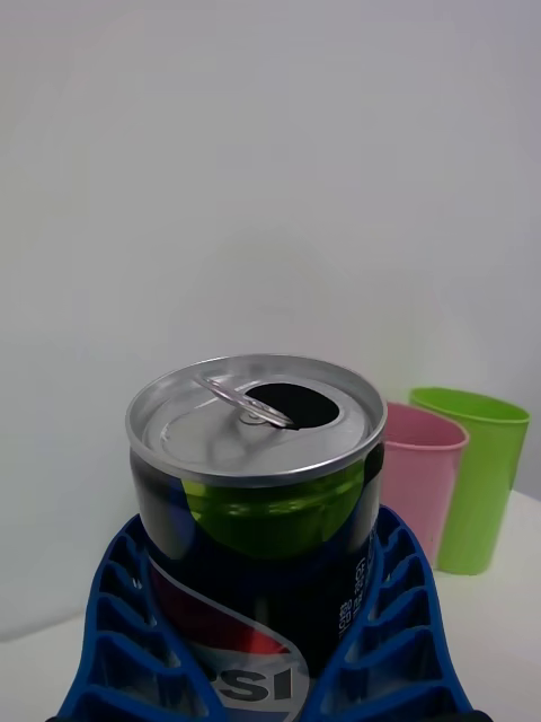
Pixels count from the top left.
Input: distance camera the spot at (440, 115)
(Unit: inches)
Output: In camera coordinates, the spot at (440, 115) has a depth of 23.8 inches.
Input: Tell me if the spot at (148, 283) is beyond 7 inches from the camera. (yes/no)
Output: yes
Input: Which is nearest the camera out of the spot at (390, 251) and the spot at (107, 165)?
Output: Between the spot at (107, 165) and the spot at (390, 251), the nearer to the camera turns out to be the spot at (107, 165).
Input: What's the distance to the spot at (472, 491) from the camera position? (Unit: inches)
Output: The distance between the camera and the spot at (472, 491) comes out to 22.2 inches.
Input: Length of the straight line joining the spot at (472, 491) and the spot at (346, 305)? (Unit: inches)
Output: A straight line from the spot at (472, 491) to the spot at (346, 305) would be 11.3 inches long.
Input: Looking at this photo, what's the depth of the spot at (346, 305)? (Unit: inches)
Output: The spot at (346, 305) has a depth from the camera of 22.9 inches.
